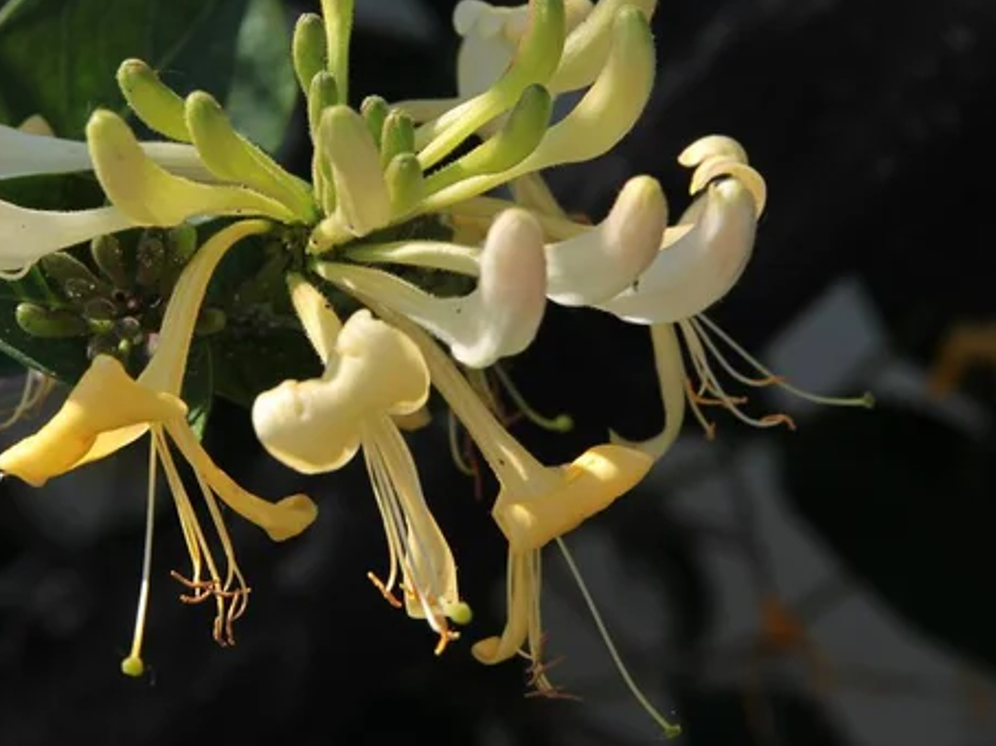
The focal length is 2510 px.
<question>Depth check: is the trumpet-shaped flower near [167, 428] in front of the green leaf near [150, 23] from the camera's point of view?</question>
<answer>Yes.</answer>
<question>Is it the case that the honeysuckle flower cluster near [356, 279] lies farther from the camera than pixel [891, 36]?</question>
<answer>No.</answer>
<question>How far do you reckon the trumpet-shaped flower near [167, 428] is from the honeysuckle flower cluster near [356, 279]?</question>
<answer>22 millimetres.</answer>
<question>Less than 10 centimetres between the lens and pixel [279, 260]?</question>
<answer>No.</answer>
